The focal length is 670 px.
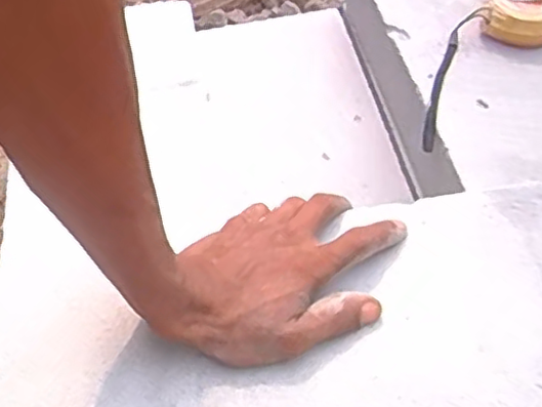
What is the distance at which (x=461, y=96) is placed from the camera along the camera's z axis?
2.108ft

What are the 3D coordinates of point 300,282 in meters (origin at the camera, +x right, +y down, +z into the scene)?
(0.017, 0.045, 0.395)

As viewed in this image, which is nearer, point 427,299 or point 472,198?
point 427,299

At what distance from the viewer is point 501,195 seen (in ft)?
1.517

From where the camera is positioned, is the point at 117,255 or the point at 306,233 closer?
the point at 117,255

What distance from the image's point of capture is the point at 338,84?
2.631 ft

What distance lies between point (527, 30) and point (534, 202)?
27.8 centimetres

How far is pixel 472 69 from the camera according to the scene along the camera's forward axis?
2.192ft

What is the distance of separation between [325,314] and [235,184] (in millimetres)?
394

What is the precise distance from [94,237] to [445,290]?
0.215m

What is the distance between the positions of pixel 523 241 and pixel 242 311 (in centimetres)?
18.9

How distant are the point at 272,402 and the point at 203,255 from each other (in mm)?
92

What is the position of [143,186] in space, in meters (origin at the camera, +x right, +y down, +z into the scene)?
(-0.062, -0.008, 0.325)

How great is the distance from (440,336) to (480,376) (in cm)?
3.0

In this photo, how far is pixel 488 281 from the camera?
424 millimetres

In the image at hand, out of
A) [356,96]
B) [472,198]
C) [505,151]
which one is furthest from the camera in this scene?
[356,96]

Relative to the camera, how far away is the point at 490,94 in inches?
25.31

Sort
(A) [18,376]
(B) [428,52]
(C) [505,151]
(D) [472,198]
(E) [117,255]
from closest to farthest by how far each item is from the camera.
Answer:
1. (E) [117,255]
2. (A) [18,376]
3. (D) [472,198]
4. (C) [505,151]
5. (B) [428,52]

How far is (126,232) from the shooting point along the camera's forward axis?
0.330 metres

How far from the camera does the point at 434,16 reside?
71.2cm

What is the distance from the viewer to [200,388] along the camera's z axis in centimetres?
39.3

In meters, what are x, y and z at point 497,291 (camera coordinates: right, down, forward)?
(0.135, 0.052, 0.420)

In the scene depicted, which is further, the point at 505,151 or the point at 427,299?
the point at 505,151
